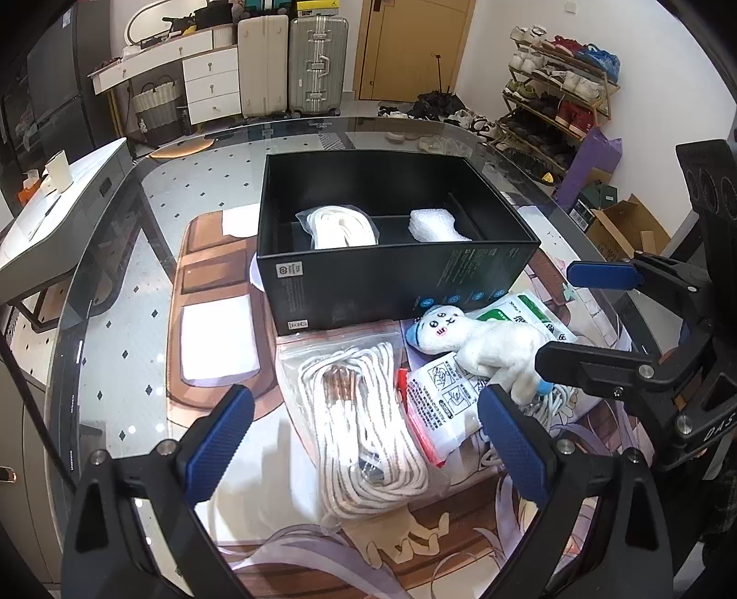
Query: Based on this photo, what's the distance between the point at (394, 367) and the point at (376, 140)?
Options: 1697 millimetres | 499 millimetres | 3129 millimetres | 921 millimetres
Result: 499 millimetres
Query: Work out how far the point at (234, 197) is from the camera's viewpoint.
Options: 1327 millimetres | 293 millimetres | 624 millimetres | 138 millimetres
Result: 293 millimetres
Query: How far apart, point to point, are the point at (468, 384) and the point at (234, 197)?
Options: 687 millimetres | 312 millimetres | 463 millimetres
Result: 312 millimetres
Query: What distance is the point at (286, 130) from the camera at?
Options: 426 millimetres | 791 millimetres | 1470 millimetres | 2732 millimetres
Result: 426 millimetres
